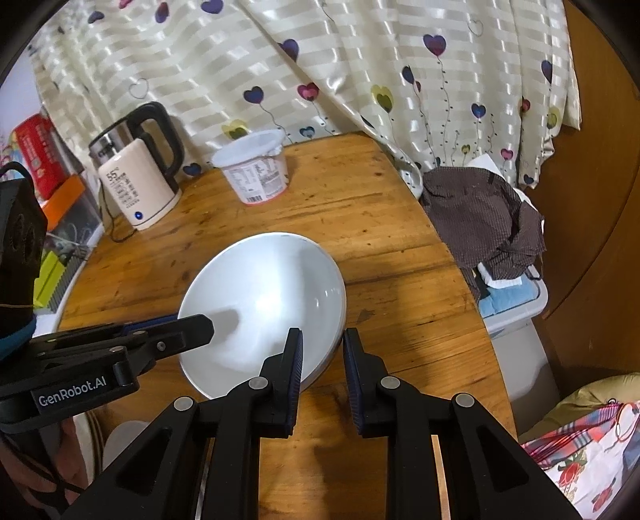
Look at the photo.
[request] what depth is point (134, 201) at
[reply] 38.1 centimetres
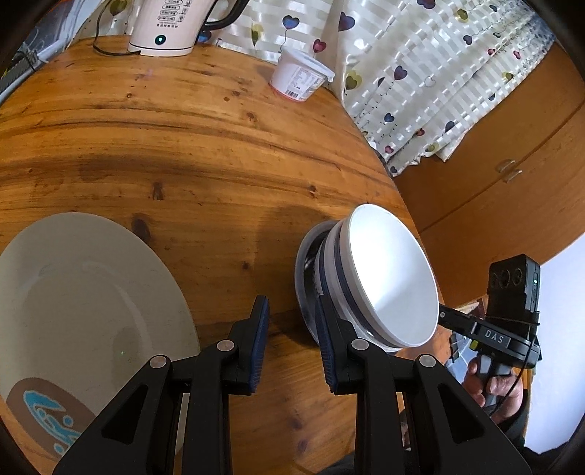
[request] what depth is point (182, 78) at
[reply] 24.2 centimetres
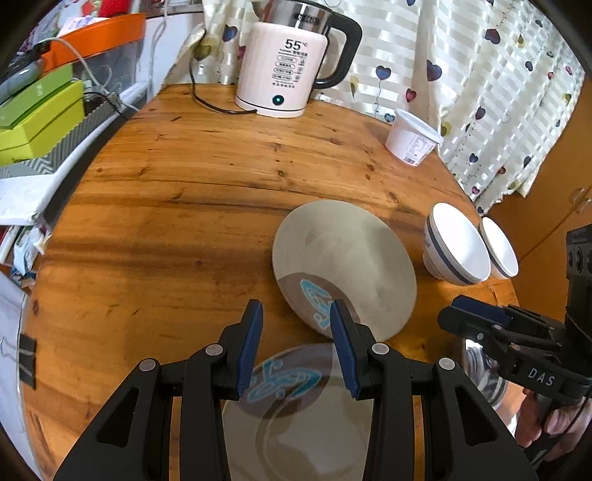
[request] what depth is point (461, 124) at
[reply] 51.0 centimetres
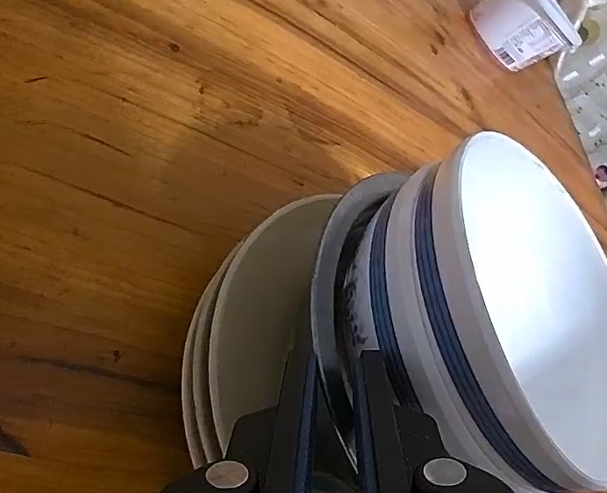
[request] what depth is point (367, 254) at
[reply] 13.4 centimetres
